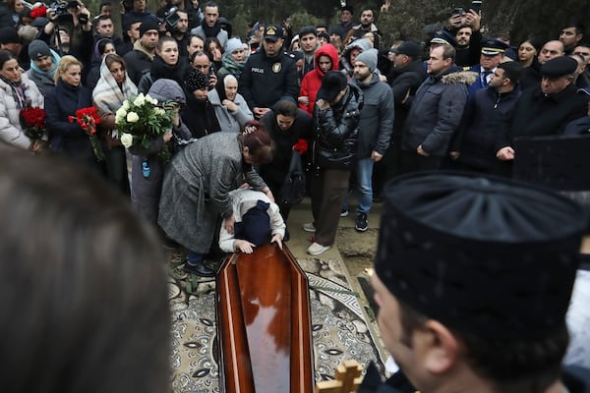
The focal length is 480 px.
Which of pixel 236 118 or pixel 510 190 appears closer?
pixel 510 190

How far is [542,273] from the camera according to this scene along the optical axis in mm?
910

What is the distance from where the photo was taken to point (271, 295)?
10.5 ft

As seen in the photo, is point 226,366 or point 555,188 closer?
point 555,188

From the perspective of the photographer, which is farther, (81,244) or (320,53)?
(320,53)

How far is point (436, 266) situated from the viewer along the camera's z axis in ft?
3.14

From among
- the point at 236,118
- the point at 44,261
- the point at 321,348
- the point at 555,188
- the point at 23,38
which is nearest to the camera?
the point at 44,261

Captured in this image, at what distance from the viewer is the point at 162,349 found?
0.58 m

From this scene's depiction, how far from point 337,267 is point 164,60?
2.65 metres

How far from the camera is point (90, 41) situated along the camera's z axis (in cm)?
600

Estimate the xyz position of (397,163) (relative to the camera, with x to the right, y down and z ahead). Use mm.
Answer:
(1252, -401, 5863)

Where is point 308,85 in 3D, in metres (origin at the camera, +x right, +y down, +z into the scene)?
(0.15, -1.24, 5.41)

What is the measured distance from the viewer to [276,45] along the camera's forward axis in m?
5.43

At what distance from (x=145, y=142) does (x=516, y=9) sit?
8978 millimetres

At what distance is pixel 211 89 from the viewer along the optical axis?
194 inches

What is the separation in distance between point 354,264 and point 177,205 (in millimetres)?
1958

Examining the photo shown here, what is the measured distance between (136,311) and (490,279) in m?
0.67

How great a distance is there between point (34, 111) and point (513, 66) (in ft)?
14.3

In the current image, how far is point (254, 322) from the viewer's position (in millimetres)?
2984

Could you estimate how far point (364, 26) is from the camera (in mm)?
8094

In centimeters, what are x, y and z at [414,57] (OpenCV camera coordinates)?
(134, -156, 540)

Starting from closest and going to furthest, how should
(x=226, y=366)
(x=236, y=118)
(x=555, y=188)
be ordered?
(x=555, y=188)
(x=226, y=366)
(x=236, y=118)

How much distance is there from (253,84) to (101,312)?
17.3 ft
